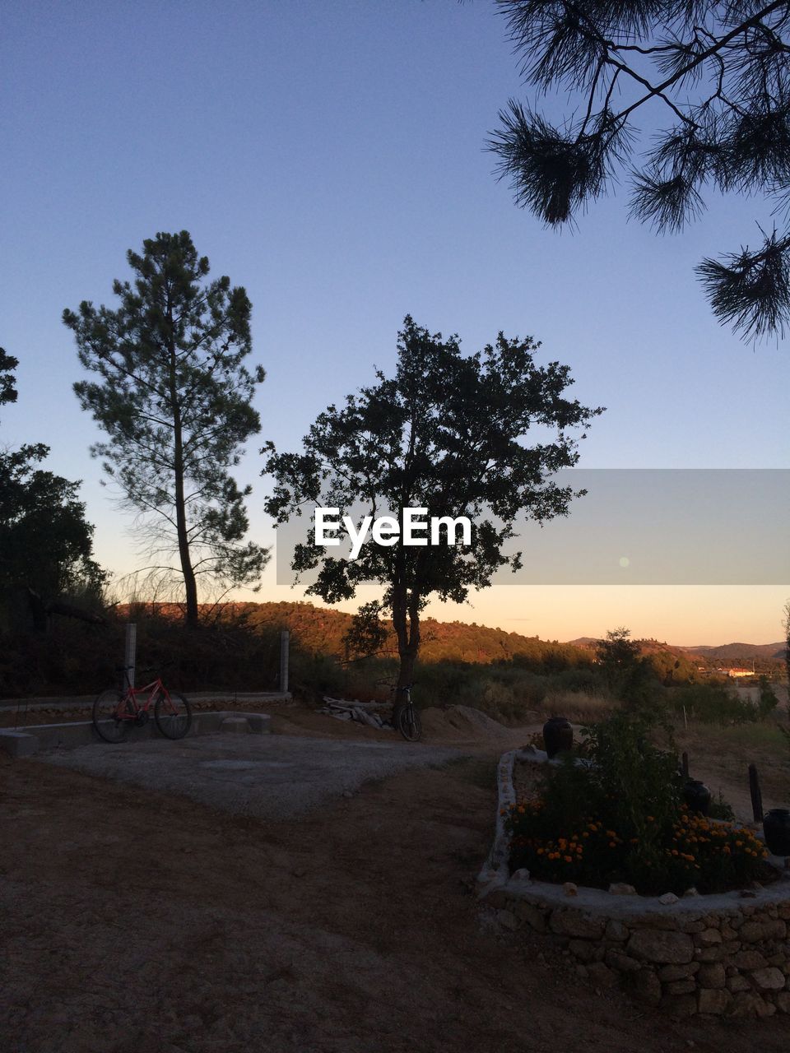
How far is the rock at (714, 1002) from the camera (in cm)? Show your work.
Edges: (697, 1000), (730, 1000)
Real span ≈ 21.9 cm
Span in the image = 730 − 697 = 33 px
Focal length ≈ 770 px
Depth = focal length × real span ÷ span in the image = 770 × 21.9 ÷ 33 = 511.0 cm
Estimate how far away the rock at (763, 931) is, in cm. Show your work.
Edges: (738, 933), (788, 930)
Real span ≈ 33.8 cm
Span in the image = √((788 − 738)² + (933 − 930)²) = 50 px
Depth = focal length × real span ÷ span in the image = 770 × 33.8 ÷ 50 = 520.5 cm
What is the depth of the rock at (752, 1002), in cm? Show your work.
Edges: (724, 1009), (780, 1010)
Real span ≈ 36.6 cm
Span in the image = √((780 − 724)² + (1010 − 1009)²) = 56 px
Depth = focal length × real span ÷ span in the image = 770 × 36.6 ÷ 56 = 503.2 cm
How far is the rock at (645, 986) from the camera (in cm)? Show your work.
Edges: (646, 968), (647, 1002)
Real span ≈ 21.9 cm
Span in the image = √((647 − 646)² + (1002 − 968)²) = 34 px
Depth = focal length × real span ÷ span in the image = 770 × 21.9 ÷ 34 = 496.0 cm
